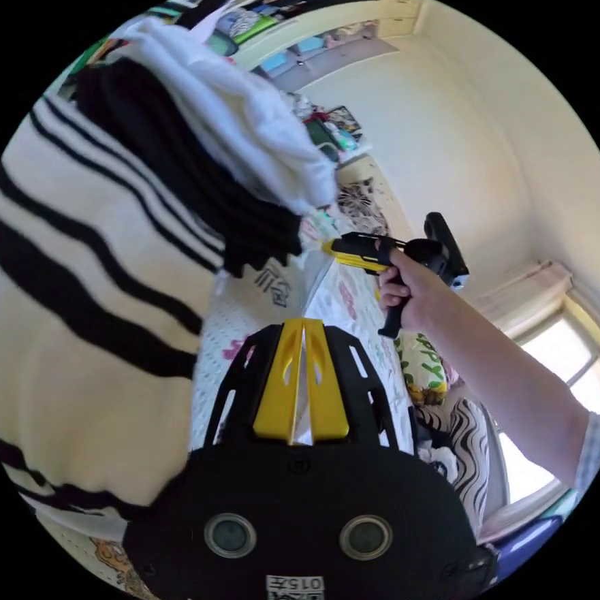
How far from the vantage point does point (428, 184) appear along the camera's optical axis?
1626mm

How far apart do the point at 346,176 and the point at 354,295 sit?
1557 millimetres

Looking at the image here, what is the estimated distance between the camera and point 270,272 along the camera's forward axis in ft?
1.13

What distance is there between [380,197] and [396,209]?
0.23 m

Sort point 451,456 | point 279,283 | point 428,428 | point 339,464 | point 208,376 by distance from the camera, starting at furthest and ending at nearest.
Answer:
point 428,428, point 451,456, point 279,283, point 208,376, point 339,464

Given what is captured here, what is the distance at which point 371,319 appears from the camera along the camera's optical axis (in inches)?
34.80

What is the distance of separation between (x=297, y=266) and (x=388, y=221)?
6.106 ft

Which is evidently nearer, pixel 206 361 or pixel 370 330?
pixel 206 361

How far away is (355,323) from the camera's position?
63.6cm

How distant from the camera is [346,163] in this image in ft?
5.51

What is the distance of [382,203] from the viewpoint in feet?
5.88

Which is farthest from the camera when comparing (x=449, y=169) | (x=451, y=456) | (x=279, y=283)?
(x=449, y=169)

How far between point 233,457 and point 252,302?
0.786 ft

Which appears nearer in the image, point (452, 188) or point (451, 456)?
point (451, 456)

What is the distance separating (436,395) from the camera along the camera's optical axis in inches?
43.95

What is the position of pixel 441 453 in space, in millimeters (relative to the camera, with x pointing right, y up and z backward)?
(671, -709, -561)

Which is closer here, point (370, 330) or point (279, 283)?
point (279, 283)

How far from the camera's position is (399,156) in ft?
5.20

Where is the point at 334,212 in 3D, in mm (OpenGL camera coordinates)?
(243, 622, -1278)

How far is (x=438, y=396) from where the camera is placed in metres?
1.12

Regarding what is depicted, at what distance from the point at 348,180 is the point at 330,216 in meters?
0.89

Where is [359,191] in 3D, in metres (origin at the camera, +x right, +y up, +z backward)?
(0.538, 1.008, -1.573)

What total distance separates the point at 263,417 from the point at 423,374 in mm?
1380
